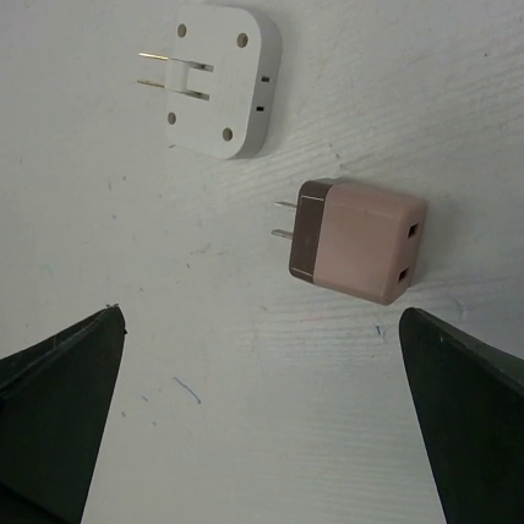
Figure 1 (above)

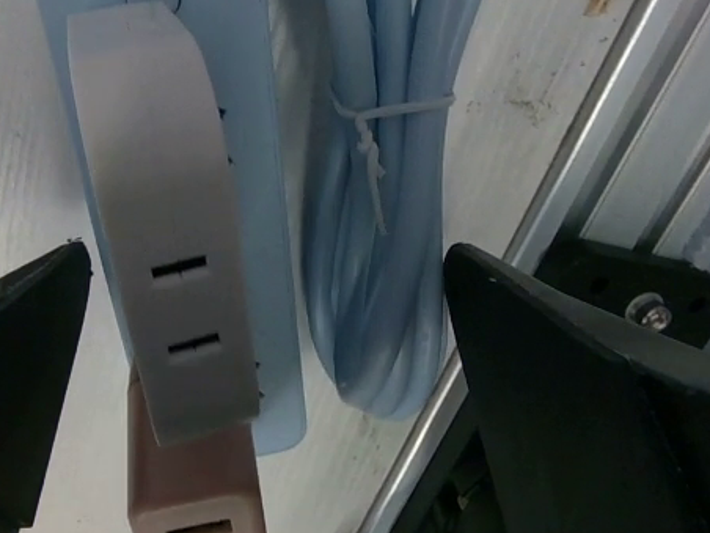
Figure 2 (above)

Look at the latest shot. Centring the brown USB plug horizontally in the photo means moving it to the right.
